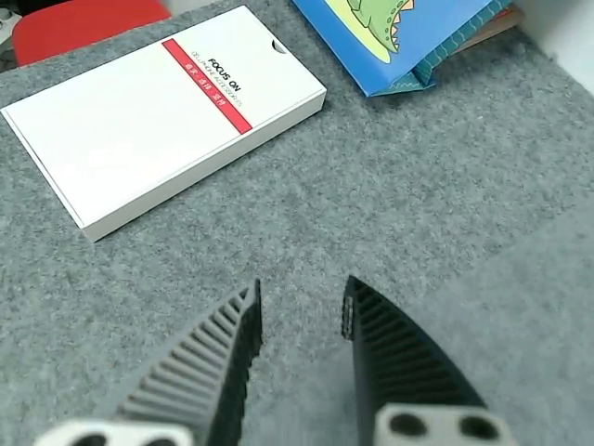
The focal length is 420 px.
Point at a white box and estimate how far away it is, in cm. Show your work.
Pixel: (166, 111)
Edges: (45, 177), (278, 41)
Span in pixels = √((278 - 45)² + (177 - 41)²) = 270 px
True span ≈ 17.7 cm
Depth = focal length × true span / span in pixels = 420 × 17.7 / 270 = 27.5 cm
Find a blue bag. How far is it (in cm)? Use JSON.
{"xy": [409, 38], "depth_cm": 28.3}
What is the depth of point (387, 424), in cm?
7.2
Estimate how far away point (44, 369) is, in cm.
21.5
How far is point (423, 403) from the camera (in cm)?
8.0
